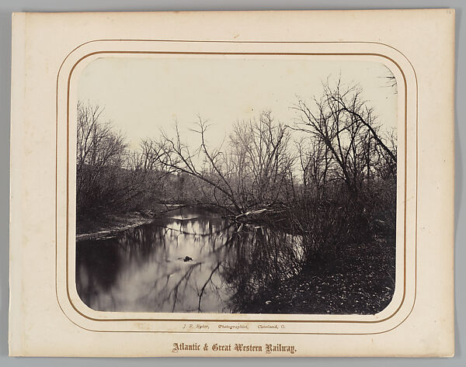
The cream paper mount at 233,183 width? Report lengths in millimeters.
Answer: 322 millimeters
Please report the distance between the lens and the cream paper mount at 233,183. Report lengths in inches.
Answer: 15.3 inches
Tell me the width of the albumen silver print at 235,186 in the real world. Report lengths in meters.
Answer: 0.235 meters
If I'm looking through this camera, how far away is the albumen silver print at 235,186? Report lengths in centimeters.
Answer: 38.8 centimeters
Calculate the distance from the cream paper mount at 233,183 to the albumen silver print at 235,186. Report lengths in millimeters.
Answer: 3 millimeters
